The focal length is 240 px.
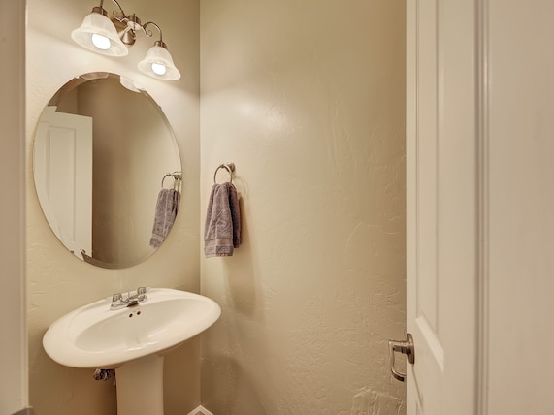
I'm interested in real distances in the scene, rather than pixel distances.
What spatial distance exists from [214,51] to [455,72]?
1.48 m

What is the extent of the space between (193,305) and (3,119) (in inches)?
43.3

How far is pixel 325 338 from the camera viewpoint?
103 centimetres

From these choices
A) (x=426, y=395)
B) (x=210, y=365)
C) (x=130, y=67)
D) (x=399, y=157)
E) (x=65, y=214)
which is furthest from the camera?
(x=210, y=365)

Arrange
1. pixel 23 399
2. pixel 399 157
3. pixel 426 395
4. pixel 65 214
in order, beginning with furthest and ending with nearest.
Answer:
1. pixel 65 214
2. pixel 399 157
3. pixel 426 395
4. pixel 23 399

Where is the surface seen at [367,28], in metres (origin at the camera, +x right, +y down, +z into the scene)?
(0.36, -0.71, 0.92)

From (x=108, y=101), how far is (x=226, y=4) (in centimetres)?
86

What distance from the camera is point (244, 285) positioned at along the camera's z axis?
131 cm

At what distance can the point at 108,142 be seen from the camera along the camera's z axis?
3.76ft

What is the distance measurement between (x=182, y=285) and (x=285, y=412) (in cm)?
85

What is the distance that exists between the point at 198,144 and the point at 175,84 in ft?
1.14

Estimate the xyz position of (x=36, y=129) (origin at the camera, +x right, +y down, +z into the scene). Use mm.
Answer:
(-927, -302, 954)

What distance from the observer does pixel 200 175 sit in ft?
4.95

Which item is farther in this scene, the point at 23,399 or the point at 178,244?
the point at 178,244

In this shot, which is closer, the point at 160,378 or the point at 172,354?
the point at 160,378

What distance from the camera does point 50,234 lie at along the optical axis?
99 centimetres

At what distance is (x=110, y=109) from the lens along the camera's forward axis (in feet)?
3.80

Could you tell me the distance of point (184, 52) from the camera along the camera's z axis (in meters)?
1.42

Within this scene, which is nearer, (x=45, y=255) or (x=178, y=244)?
(x=45, y=255)

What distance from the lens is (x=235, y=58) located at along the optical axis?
133 centimetres

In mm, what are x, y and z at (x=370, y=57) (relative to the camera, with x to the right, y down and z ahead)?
(369, -591, 913)

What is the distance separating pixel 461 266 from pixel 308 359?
1.01 metres

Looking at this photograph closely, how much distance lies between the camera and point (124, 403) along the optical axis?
1017mm
